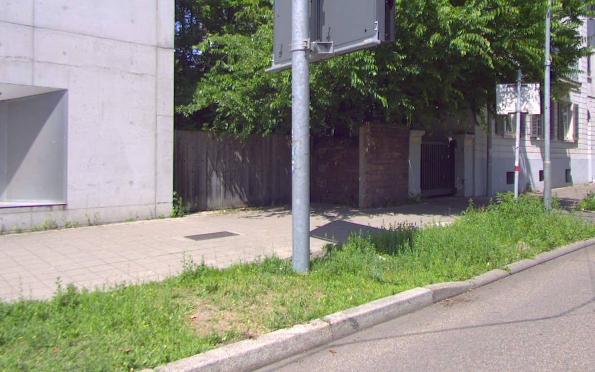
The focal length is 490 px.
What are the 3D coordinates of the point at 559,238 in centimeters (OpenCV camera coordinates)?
(468, 89, 881)

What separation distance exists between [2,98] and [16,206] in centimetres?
193

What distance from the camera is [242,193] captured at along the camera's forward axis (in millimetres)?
12806

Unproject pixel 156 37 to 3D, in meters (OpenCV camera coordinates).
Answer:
(-3.02, -3.07, 10.34)

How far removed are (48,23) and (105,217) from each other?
3691 mm

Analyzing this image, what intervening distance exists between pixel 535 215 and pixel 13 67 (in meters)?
9.85

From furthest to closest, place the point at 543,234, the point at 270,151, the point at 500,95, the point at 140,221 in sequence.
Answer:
the point at 270,151, the point at 500,95, the point at 140,221, the point at 543,234

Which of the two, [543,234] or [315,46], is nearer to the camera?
[315,46]

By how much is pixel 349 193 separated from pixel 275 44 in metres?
6.74

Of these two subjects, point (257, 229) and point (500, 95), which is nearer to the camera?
point (257, 229)

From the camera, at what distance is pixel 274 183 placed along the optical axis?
13.6 meters

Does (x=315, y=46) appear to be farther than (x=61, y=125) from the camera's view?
No

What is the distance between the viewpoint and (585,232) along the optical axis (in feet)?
31.5

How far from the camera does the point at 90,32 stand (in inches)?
370

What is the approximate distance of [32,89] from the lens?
8900mm

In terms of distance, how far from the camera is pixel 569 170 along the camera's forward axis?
74.5ft

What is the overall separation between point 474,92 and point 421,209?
132 inches

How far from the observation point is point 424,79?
36.0 feet

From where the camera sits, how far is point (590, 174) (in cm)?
2517

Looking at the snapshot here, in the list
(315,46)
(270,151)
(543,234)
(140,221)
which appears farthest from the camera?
(270,151)

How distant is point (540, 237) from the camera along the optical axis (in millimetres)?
8511

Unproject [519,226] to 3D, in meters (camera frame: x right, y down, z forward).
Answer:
(4.06, 0.70, 9.05)

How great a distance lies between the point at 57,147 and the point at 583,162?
23.3 metres
